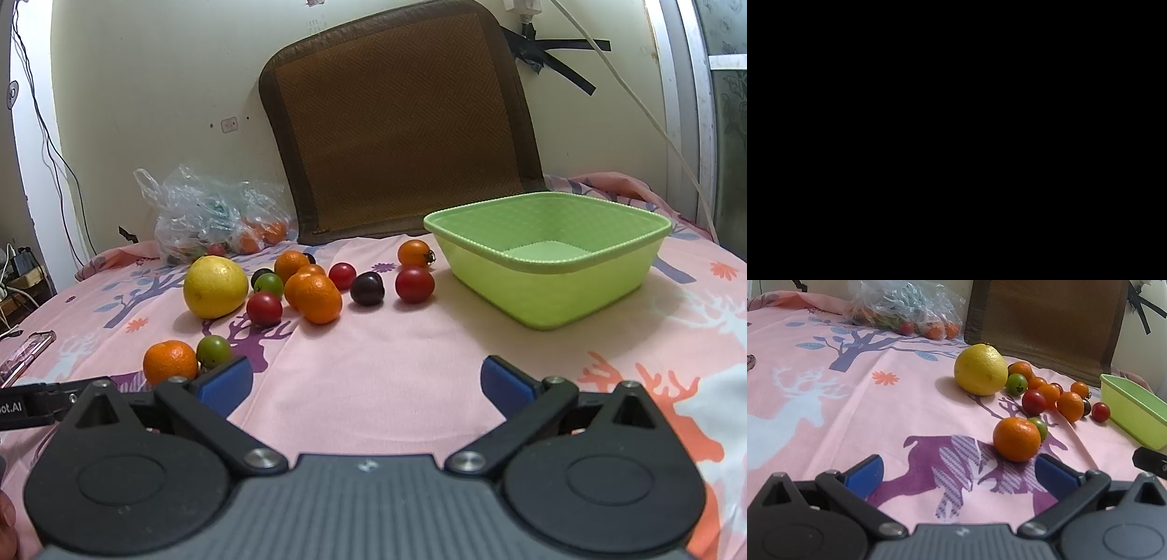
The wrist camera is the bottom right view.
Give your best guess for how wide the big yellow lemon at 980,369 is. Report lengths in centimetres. 6.1 centimetres
